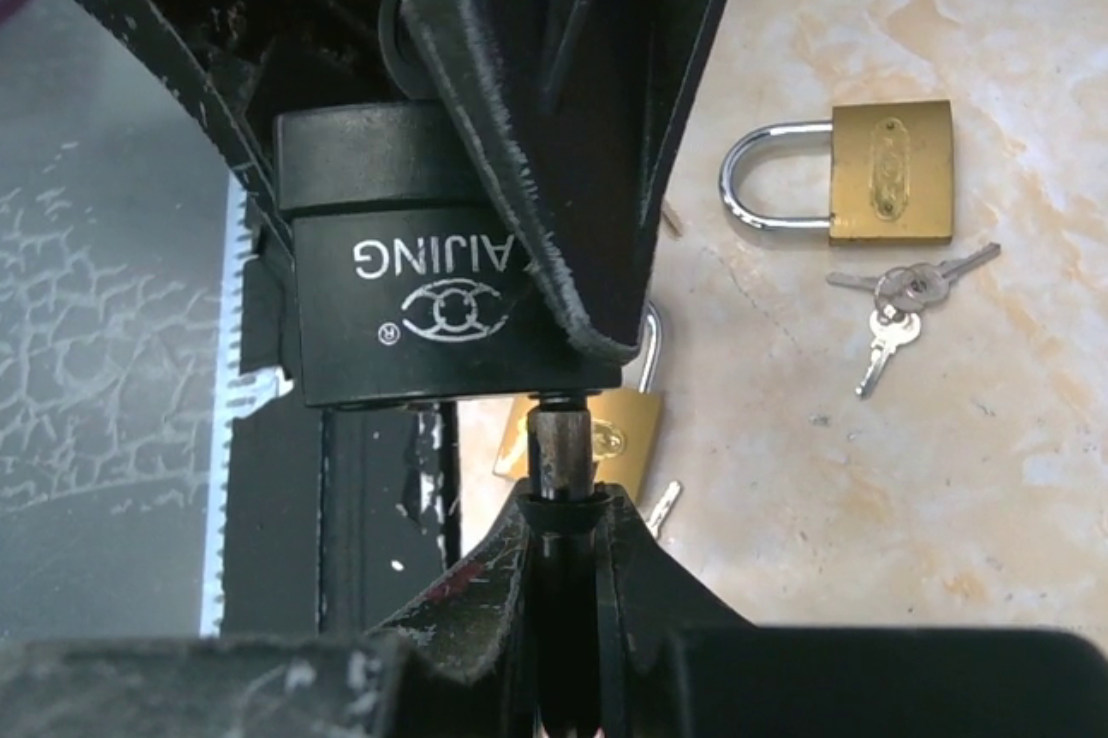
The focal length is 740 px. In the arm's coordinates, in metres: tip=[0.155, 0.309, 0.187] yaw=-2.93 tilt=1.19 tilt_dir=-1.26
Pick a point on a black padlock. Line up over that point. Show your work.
Black padlock: at (427, 321)
Going straight down, the gripper lands at: (581, 495)
Error right in the picture ≈ -0.013 m
Error up in the picture ≈ 0.019 m
Picture right, in the arm's axes = (cos(yaw), sin(yaw)) = (cos(-2.93), sin(-2.93)) = (-0.978, -0.210)
Picture up, in the arm's axes = (-sin(yaw), cos(yaw)) = (0.210, -0.978)
Move = error right × picture right + error up × picture up = -0.013 × (-0.978, -0.210) + 0.019 × (0.210, -0.978) = (0.017, -0.016) m
Goal = tip + move = (0.155, 0.309) + (0.017, -0.016) = (0.172, 0.293) m
Length of the move = √(0.017² + (-0.016)²) = 0.023 m
Lined up already (within 0.02 m)? 0.023 ≥ 0.02, so no
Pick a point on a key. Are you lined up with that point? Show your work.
Key: at (896, 333)
Going straight down, the gripper lands at: (581, 495)
Error right in the picture ≈ 0.096 m
Error up in the picture ≈ 0.095 m
Picture right, in the arm's axes = (cos(yaw), sin(yaw)) = (cos(-2.93), sin(-2.93)) = (-0.978, -0.210)
Picture up, in the arm's axes = (-sin(yaw), cos(yaw)) = (0.210, -0.978)
Move = error right × picture right + error up × picture up = 0.096 × (-0.978, -0.210) + 0.095 × (0.210, -0.978) = (-0.074, -0.113) m
Goal = tip + move = (0.155, 0.309) + (-0.074, -0.113) = (0.081, 0.196) m
Length of the move = √((-0.074)² + (-0.113)²) = 0.135 m
Lined up (within 0.02 m)? 0.135 ≥ 0.02, so no
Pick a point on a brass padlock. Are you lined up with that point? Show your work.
Brass padlock: at (891, 184)
Going straight down, the gripper lands at: (581, 495)
Error right in the picture ≈ 0.098 m
Error up in the picture ≈ 0.158 m
Picture right, in the arm's axes = (cos(yaw), sin(yaw)) = (cos(-2.93), sin(-2.93)) = (-0.978, -0.210)
Picture up, in the arm's axes = (-sin(yaw), cos(yaw)) = (0.210, -0.978)
Move = error right × picture right + error up × picture up = 0.098 × (-0.978, -0.210) + 0.158 × (0.210, -0.978) = (-0.063, -0.175) m
Goal = tip + move = (0.155, 0.309) + (-0.063, -0.175) = (0.092, 0.134) m
Length of the move = √((-0.063)² + (-0.175)²) = 0.186 m
Lined up (within 0.02 m)? 0.186 ≥ 0.02, so no
